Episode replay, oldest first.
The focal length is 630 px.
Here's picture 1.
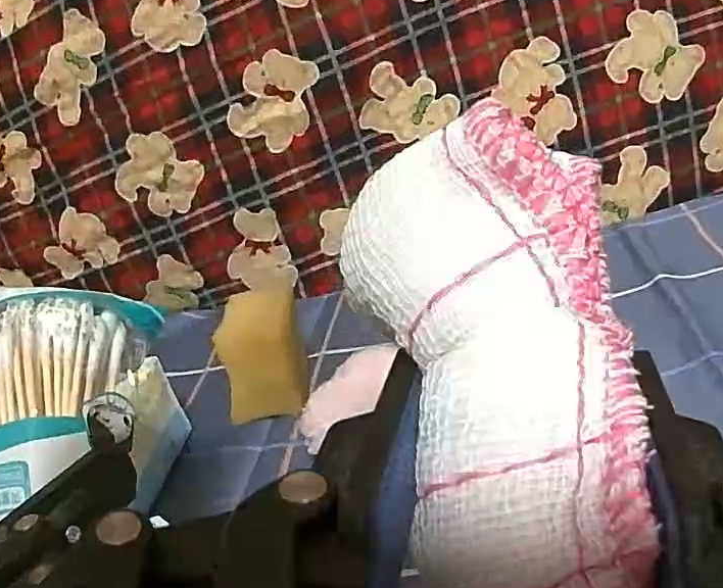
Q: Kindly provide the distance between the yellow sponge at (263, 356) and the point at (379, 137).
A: Approx. 8.0 inches
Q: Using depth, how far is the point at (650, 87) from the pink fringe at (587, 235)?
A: Approx. 14.8 inches
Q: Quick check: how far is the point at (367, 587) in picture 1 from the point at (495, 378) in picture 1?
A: Approx. 1.6 inches
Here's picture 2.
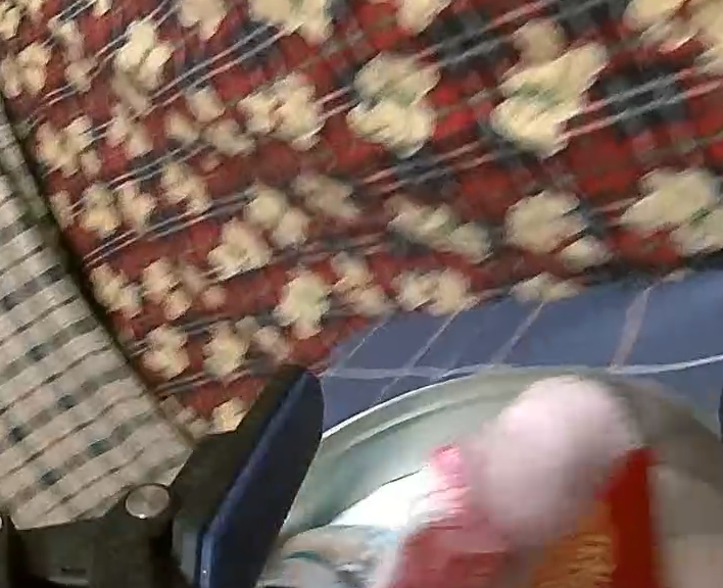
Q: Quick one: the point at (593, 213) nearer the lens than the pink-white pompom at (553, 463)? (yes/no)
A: No
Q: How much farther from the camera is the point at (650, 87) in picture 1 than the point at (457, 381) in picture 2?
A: 4.0 inches
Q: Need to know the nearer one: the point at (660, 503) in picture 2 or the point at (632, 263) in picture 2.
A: The point at (660, 503) in picture 2
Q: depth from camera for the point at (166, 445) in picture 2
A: Approx. 36.8 inches
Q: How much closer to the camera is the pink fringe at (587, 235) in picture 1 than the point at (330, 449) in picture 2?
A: 8.7 inches
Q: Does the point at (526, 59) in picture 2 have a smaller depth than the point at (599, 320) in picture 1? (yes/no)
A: No
